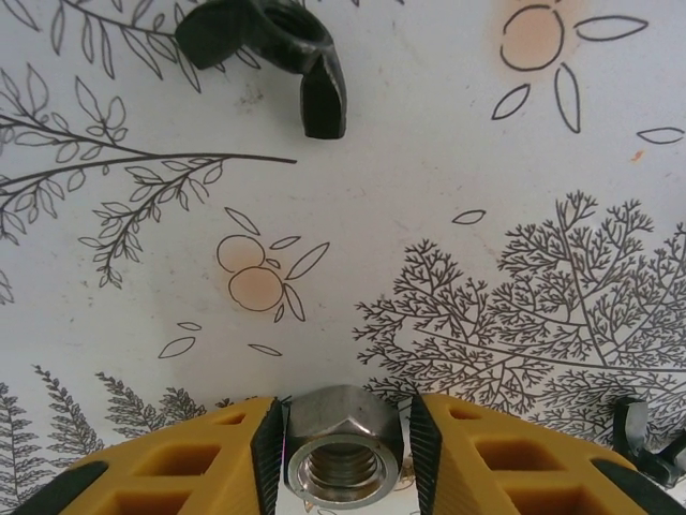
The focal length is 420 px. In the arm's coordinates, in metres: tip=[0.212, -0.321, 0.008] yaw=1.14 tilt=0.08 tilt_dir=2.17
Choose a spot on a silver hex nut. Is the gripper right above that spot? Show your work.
Silver hex nut: pixel (343, 456)
Spot straight below the gripper: (346, 415)
Gap right in the picture ≈ -0.001 m
Gap up in the picture ≈ -0.008 m
Picture right, in the arm's axes = (cos(yaw), sin(yaw)) = (cos(1.14), sin(1.14)) = (0.418, 0.909)
Picture up, in the arm's axes = (-sin(yaw), cos(yaw)) = (-0.909, 0.418)
Move = gap right × picture right + gap up × picture up = -0.001 × (0.418, 0.909) + (-0.008) × (-0.909, 0.418) = (0.007, -0.004) m
New position = tip + move = (0.212, -0.321) + (0.007, -0.004) = (0.219, -0.325) m
Length of the move = √(0.007² + (-0.004)²) = 0.008 m
Lined up (within 0.02 m)? 0.008 < 0.02, so yes
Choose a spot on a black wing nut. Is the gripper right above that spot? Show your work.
Black wing nut: pixel (281, 48)
Spot straight below the gripper: (346, 415)
Gap right in the picture ≈ -0.008 m
Gap up in the picture ≈ 0.072 m
Picture right, in the arm's axes = (cos(yaw), sin(yaw)) = (cos(1.14), sin(1.14)) = (0.418, 0.909)
Picture up, in the arm's axes = (-sin(yaw), cos(yaw)) = (-0.909, 0.418)
Move = gap right × picture right + gap up × picture up = -0.008 × (0.418, 0.909) + 0.072 × (-0.909, 0.418) = (-0.069, 0.023) m
New position = tip + move = (0.212, -0.321) + (-0.069, 0.023) = (0.143, -0.298) m
Length of the move = √((-0.069)² + 0.023²) = 0.073 m
Lined up (within 0.02 m)? 0.073 ≥ 0.02, so no
